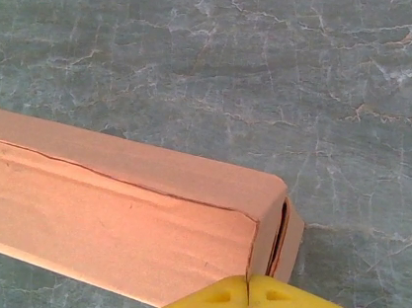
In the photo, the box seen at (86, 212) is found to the left of the gripper.
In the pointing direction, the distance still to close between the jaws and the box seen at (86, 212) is 2.9cm.
